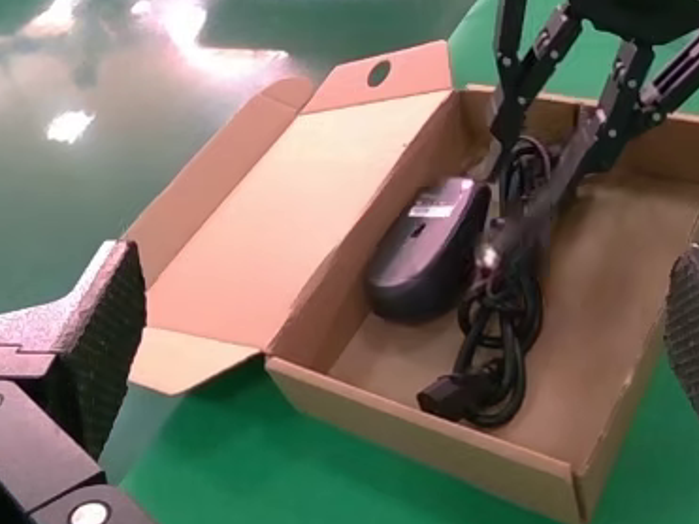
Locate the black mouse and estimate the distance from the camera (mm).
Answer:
[421,259], 487 mm

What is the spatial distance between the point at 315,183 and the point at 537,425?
25.1 centimetres

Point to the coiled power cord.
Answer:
(498, 351)

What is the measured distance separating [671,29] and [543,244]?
0.13 m

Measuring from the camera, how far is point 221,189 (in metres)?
0.63

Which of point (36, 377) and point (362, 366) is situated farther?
point (362, 366)

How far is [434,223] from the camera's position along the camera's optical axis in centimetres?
50.5

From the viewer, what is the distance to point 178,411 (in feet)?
1.69

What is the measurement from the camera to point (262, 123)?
667mm

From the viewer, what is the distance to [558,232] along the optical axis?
1.656 feet

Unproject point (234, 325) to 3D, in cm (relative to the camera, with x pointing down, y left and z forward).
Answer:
(4.0, 7.4, 53.0)

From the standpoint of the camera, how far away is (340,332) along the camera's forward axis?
1.639 feet

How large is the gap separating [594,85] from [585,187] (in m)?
0.11

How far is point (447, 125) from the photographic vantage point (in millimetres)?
561

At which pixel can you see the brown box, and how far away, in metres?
(458,436), 0.393 metres

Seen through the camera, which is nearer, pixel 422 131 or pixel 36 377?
pixel 36 377

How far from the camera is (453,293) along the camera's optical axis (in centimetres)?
49.3

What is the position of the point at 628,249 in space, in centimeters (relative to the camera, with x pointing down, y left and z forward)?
(-0.8, -16.4, 48.2)

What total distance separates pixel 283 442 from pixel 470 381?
11.8cm
